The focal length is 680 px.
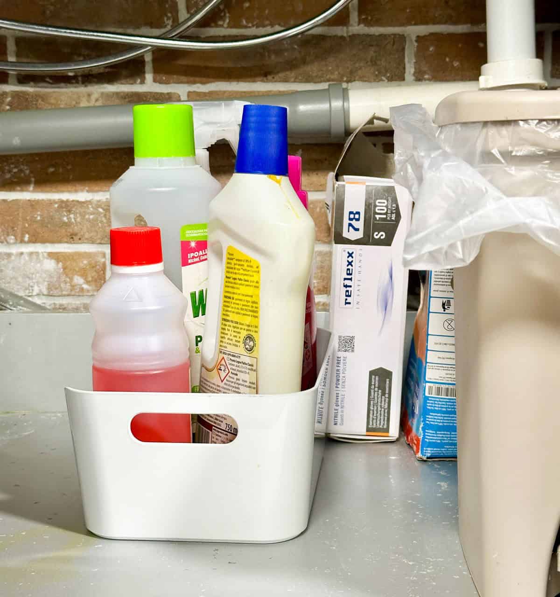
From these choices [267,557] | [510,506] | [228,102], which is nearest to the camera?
[510,506]

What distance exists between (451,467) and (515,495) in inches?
10.1

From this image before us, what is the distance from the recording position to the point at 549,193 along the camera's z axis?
416 mm

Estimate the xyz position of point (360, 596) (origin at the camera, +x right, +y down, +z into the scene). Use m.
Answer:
(0.06, 0.21, 0.49)

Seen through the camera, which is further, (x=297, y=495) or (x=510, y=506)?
(x=297, y=495)

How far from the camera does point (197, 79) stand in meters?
0.89

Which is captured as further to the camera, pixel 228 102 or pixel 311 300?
pixel 228 102

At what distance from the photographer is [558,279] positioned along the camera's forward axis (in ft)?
1.37

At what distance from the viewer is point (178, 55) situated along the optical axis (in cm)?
88

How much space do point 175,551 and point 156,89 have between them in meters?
0.60

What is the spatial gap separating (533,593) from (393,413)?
0.31 m

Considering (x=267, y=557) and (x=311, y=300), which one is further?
(x=311, y=300)

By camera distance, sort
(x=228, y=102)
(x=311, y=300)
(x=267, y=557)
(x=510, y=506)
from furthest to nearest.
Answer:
(x=228, y=102)
(x=311, y=300)
(x=267, y=557)
(x=510, y=506)

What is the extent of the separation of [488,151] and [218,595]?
14.2 inches

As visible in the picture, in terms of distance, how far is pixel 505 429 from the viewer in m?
0.44

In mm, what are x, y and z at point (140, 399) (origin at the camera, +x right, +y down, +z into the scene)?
(-108, 78, 521)

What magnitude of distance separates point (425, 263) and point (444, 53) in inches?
21.9

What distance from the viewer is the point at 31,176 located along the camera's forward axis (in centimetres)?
91

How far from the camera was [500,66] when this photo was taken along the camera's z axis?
74cm

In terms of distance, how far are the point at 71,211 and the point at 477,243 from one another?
654 mm

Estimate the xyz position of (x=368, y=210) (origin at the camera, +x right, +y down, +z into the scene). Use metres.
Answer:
(0.09, -0.09, 0.70)

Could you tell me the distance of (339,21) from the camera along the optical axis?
0.87m

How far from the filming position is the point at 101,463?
0.53 meters
